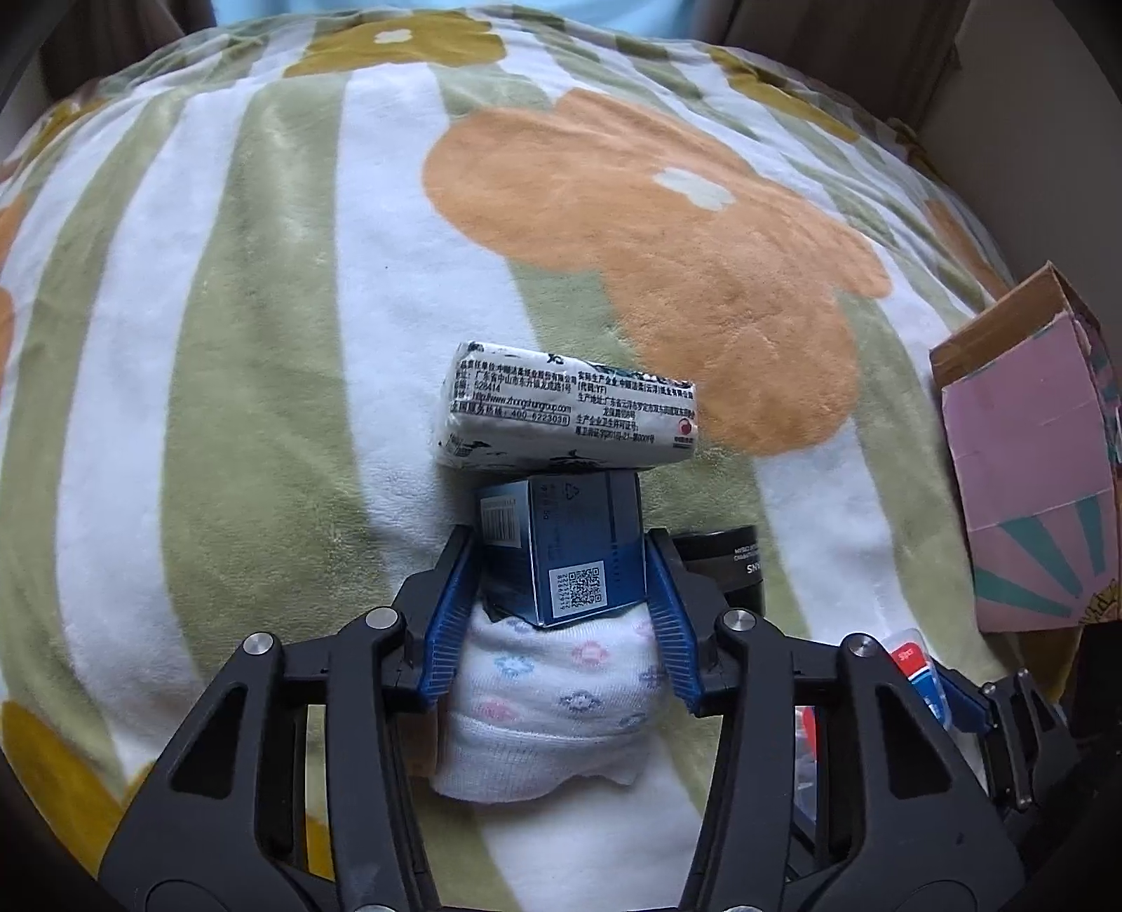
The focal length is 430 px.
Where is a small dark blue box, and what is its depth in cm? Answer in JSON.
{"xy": [568, 544], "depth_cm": 10.0}
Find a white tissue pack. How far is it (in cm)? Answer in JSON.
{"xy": [568, 407], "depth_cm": 9.4}
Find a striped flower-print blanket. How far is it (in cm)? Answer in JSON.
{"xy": [280, 316], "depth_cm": 12.8}
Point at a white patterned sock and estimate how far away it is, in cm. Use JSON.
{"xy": [553, 701], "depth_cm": 8.8}
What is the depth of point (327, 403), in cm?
12.0
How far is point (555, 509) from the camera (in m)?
0.10
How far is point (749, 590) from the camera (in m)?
0.12
